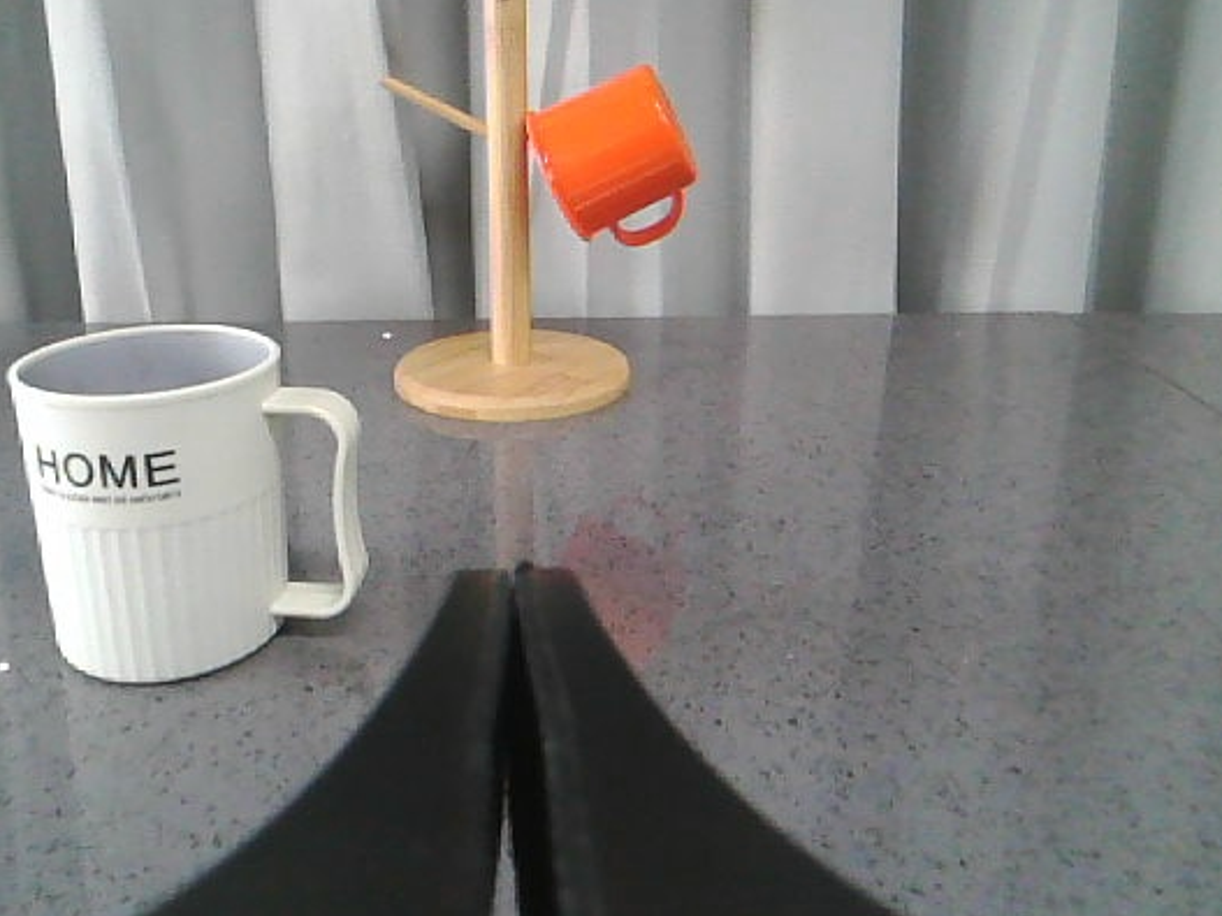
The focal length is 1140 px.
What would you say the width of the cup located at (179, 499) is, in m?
0.100 m

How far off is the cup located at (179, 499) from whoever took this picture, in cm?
34.2 cm

